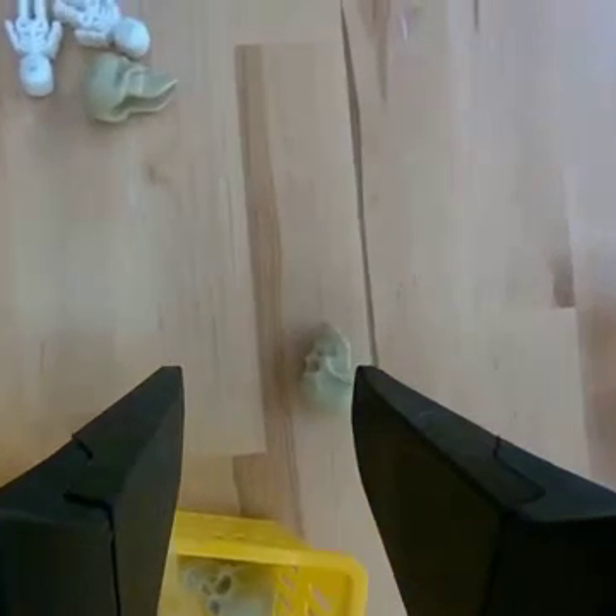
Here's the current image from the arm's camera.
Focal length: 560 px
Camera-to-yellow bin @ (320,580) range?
169 millimeters

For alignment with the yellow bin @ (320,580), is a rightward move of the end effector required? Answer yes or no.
yes

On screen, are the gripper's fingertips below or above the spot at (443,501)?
above

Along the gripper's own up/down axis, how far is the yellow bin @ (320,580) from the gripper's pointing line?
83 millimeters down

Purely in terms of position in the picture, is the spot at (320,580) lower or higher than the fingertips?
lower

